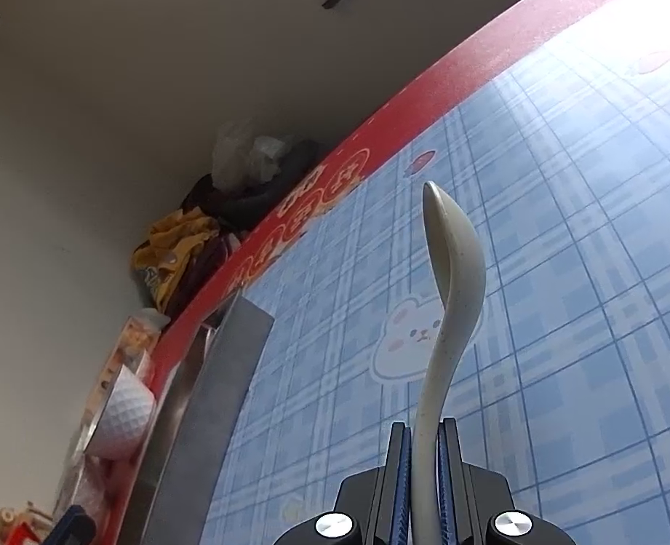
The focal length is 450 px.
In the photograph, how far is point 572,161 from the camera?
7.19 inches

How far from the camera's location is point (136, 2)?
1128 millimetres

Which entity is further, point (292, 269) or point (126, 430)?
point (126, 430)

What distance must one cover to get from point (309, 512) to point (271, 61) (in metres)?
1.275

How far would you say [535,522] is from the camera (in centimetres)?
6.8

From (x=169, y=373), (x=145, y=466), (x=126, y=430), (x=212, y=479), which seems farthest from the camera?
(x=169, y=373)

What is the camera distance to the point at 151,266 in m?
1.168

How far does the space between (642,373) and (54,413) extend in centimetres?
107.1

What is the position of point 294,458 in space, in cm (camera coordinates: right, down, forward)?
(-2.3, 9.5, 22.0)

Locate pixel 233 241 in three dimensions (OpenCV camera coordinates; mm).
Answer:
(-248, -79, 1073)

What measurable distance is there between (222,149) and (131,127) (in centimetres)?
49.0

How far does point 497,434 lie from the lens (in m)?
0.129

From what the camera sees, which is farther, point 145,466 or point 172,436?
point 172,436

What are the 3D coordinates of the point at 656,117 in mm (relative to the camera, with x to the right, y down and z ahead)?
(135, -74, 152)

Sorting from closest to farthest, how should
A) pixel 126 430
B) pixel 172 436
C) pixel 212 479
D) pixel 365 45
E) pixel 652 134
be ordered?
1. pixel 652 134
2. pixel 212 479
3. pixel 172 436
4. pixel 126 430
5. pixel 365 45

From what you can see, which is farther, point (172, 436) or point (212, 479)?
point (172, 436)

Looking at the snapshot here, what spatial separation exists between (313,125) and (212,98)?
13.41 inches

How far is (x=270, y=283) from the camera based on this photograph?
44.6cm

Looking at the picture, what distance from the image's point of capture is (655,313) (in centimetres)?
10.6

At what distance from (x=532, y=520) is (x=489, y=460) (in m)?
0.060

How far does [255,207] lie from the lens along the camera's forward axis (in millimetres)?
1139

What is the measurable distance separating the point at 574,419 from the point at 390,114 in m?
0.449

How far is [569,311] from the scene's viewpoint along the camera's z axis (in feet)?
0.446
